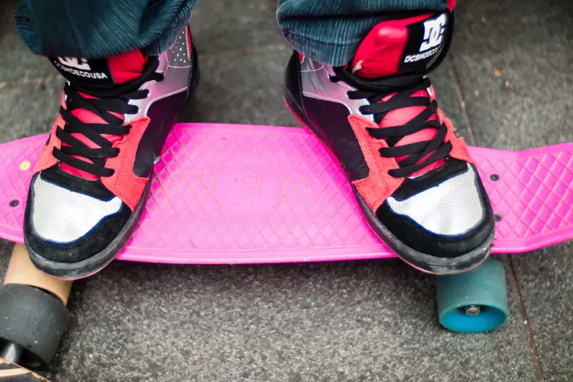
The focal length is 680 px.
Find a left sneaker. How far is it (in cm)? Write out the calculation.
Position in the image: (399, 143)
Endpoints: (359, 48), (458, 271)
Size in pixels = √((458 − 359)² + (271 − 48)²) = 244 px
Physical size ≈ 19.9 cm
Distance = focal length × physical size ÷ size in pixels = 680 × 19.9 ÷ 244 = 55.5 cm
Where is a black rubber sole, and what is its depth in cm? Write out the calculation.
Position in the image: (391, 238)
Endpoints: (283, 101), (459, 272)
Size in pixels = √((459 − 283)² + (272 − 101)²) = 245 px
Physical size ≈ 19.6 cm
Distance = focal length × physical size ÷ size in pixels = 680 × 19.6 ÷ 245 = 54.4 cm
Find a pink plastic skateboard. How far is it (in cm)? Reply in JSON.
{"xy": [298, 205], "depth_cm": 59.1}
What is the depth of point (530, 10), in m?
0.807
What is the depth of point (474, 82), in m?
0.743
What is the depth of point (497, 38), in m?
0.783
